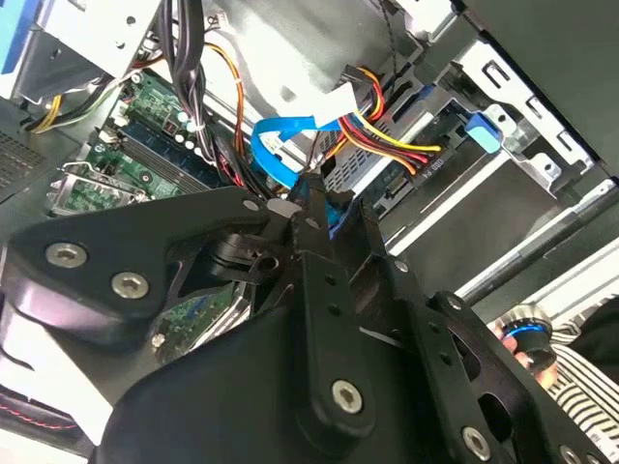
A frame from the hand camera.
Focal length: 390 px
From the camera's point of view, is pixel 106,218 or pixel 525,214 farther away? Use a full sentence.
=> Between pixel 525,214 and pixel 106,218, the greater distance from the camera belongs to pixel 525,214.
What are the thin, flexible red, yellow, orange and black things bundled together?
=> Electrical wires
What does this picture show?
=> A black robotic gripper reaches into an open computer case with a green circuit board and colorful cables, while a person in striped clothing holds something at the side.
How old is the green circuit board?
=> The photo can't show how old the circuit board is.
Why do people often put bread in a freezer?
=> Freezing bread slows spoilage, so it keeps for longer.
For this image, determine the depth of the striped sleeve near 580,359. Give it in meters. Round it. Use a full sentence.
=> By my estimate, the striped sleeve near 580,359 is 0.72 metres from the camera.
